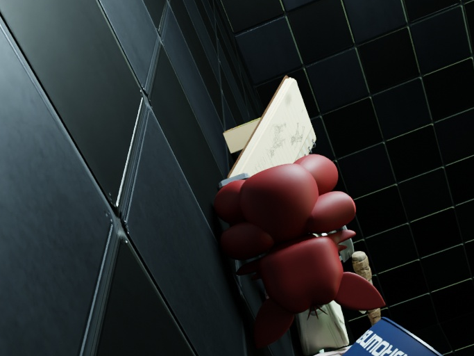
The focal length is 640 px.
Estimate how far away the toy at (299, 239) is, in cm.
73.6
